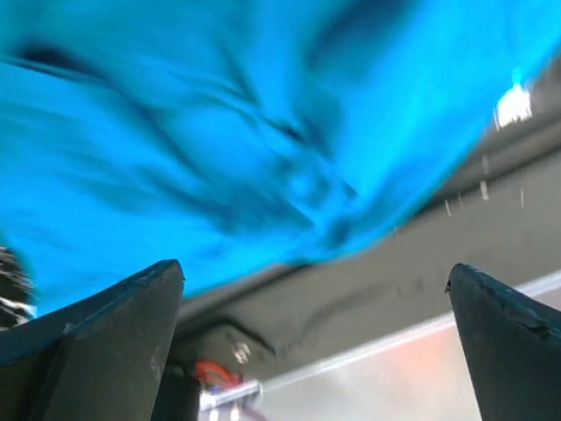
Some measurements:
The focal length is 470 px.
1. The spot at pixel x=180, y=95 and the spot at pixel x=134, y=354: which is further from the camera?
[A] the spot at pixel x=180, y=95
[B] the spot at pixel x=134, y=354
A
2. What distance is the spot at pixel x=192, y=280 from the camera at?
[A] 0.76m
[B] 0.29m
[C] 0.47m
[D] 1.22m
B
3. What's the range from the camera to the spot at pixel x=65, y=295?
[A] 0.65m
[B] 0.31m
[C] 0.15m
B
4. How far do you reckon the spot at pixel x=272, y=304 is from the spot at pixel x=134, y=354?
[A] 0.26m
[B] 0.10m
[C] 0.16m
A
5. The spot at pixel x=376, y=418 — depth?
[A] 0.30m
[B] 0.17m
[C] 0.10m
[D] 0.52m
D
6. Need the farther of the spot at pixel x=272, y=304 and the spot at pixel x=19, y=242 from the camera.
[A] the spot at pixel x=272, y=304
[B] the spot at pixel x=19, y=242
A
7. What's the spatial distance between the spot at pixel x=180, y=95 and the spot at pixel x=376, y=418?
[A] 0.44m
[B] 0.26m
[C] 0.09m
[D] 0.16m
A
